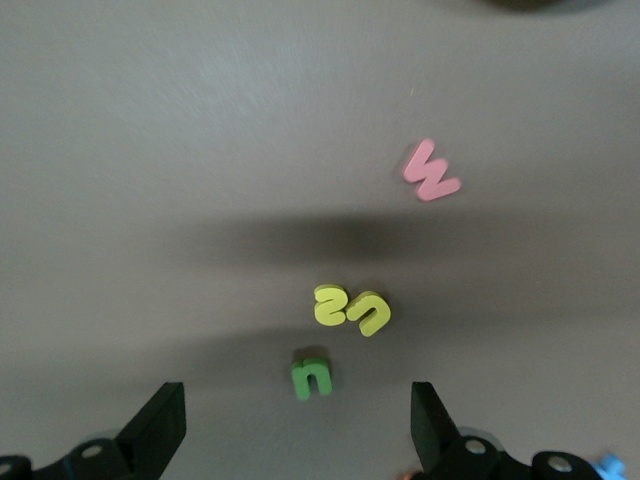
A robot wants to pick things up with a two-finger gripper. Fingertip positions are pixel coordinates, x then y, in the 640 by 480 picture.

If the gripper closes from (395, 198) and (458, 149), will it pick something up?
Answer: Yes

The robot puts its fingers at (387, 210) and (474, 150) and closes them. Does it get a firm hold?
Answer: Yes

